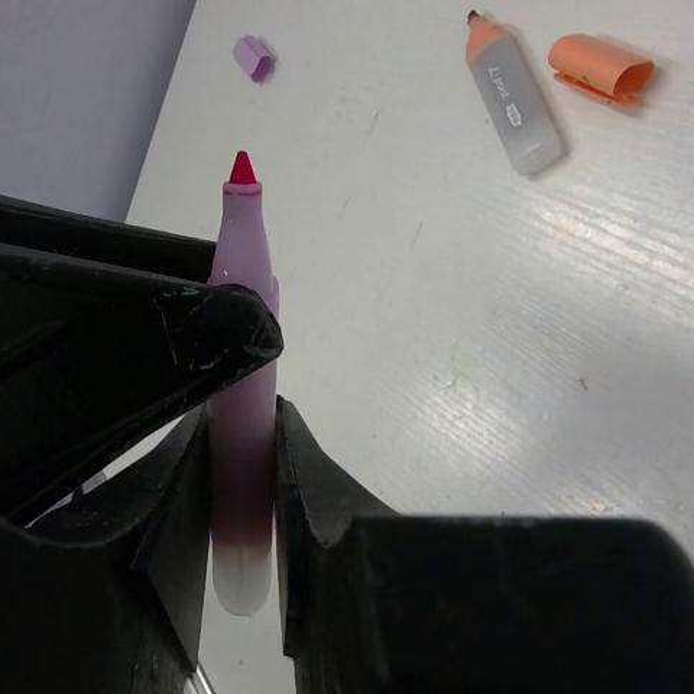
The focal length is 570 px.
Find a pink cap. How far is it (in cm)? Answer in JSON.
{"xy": [255, 57], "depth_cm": 44.7}
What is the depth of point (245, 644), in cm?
42.4
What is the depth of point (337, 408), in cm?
37.2
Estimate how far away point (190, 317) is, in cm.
9.3
